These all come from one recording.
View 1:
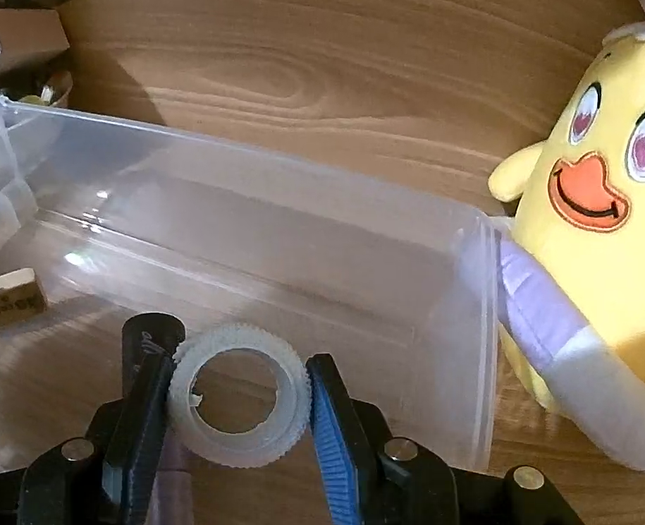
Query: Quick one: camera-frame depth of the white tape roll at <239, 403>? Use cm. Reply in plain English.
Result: Approximately 17.4 centimetres.
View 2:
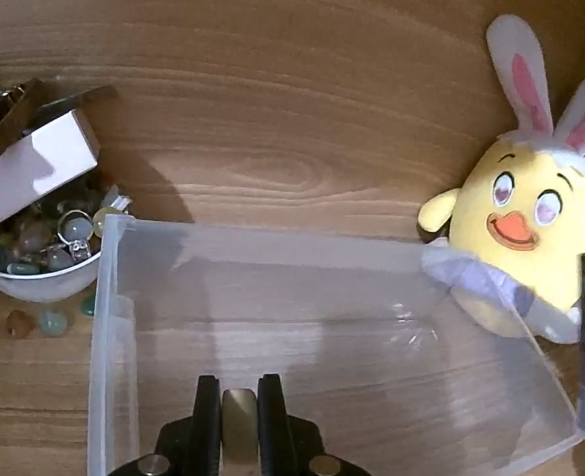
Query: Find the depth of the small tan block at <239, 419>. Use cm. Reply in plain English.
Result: That's 10.2 centimetres.
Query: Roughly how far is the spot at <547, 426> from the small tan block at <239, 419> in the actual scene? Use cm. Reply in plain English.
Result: About 21.3 centimetres apart.
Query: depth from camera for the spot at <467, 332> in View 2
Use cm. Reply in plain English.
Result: 28.7 centimetres, roughly.
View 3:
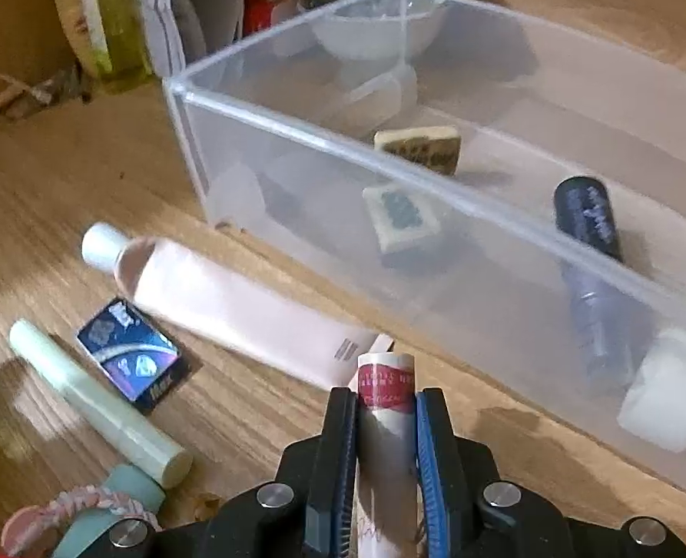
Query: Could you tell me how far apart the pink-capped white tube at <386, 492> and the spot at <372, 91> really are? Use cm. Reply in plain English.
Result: My estimate is 22.4 centimetres.
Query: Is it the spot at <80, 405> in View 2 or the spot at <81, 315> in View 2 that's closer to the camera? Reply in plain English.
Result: It's the spot at <80, 405> in View 2.
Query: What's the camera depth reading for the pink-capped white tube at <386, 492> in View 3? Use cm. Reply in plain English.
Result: 10.6 centimetres.
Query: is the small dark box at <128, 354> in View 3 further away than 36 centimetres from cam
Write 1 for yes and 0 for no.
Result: 0
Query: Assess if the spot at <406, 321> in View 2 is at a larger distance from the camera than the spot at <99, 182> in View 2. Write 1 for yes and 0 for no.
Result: 1
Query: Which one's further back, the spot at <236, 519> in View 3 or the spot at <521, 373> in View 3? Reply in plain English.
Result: The spot at <521, 373> in View 3.
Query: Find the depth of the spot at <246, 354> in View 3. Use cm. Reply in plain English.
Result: I'd estimate 17.1 centimetres.
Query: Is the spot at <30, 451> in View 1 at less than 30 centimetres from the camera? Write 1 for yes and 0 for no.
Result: 1
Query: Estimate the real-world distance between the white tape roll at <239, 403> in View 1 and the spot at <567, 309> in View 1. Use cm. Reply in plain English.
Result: I get 13.3 centimetres.
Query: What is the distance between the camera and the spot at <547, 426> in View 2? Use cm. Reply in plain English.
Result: Estimated at 19.7 centimetres.
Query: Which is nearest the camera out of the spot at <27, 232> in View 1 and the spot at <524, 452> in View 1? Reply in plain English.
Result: Closer: the spot at <524, 452> in View 1
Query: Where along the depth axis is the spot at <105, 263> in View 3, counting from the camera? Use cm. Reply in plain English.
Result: 19.5 centimetres or so.
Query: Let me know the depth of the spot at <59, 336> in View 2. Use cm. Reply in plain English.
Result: It's about 20.8 centimetres away.
